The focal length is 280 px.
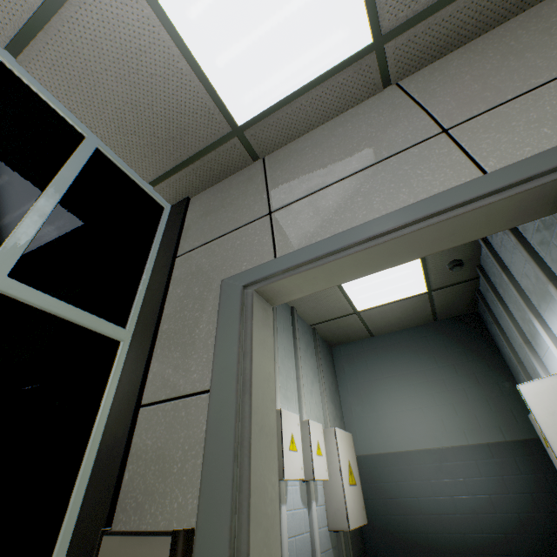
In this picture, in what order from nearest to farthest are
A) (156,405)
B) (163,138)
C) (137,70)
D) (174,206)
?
(156,405)
(137,70)
(163,138)
(174,206)

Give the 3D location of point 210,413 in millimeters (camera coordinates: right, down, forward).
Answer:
(-280, 554, 1140)

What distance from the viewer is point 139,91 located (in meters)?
1.77

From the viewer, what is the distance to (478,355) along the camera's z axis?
3.96 m

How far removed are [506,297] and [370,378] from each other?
2.31m

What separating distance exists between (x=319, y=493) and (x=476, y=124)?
11.1ft

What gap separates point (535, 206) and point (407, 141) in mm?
666

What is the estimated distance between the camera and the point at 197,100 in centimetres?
182

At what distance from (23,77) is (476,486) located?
18.2 feet

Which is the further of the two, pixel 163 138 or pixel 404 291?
pixel 404 291

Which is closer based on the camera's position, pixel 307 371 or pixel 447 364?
pixel 307 371

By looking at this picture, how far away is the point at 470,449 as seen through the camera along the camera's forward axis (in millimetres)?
3486

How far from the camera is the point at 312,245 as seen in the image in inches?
53.3

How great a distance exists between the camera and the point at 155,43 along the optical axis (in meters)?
1.59

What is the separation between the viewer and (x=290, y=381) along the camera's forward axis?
3141 mm

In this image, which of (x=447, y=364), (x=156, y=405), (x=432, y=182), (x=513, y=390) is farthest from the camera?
(x=447, y=364)

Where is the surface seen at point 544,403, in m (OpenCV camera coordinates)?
(1.79, 0.84, 1.88)

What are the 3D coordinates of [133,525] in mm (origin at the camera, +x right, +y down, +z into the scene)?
(-563, 959, 1082)

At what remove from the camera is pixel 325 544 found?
2.68m

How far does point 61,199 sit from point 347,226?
164cm

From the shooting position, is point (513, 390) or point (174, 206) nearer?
point (174, 206)

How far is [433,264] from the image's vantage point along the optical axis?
3.29 m

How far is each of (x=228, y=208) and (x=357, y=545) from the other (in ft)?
13.4
